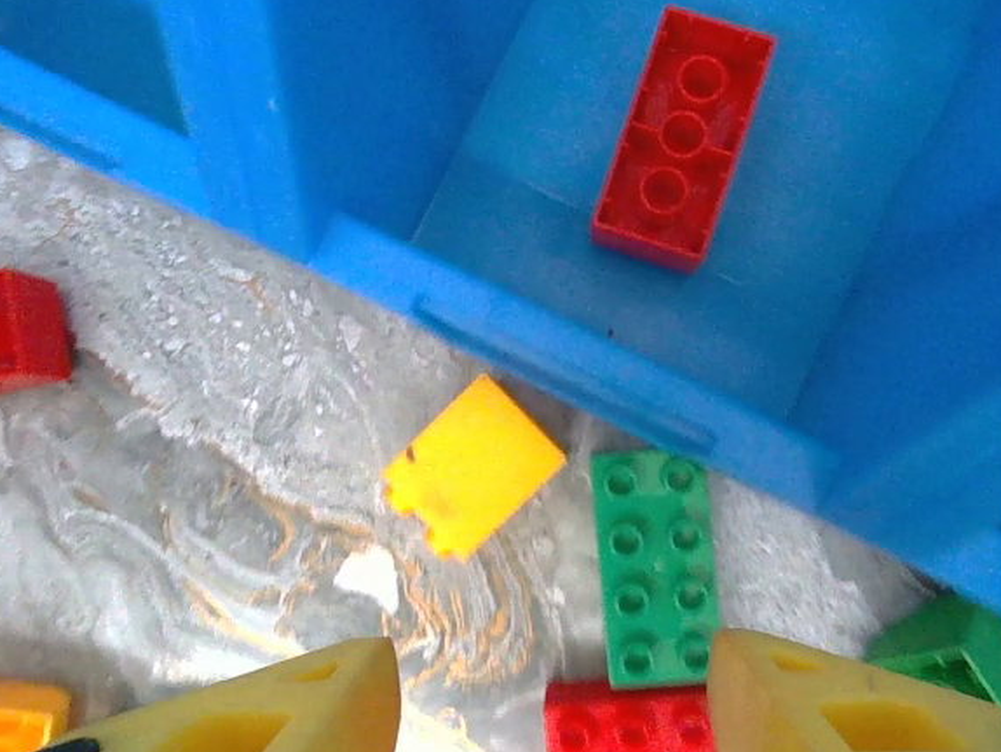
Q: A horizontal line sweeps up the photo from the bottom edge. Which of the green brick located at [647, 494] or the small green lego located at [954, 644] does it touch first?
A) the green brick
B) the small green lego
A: B
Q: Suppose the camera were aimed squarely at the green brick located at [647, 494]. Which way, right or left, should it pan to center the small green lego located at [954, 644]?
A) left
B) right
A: B
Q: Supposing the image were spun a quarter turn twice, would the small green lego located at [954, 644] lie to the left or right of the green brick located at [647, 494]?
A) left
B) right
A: A
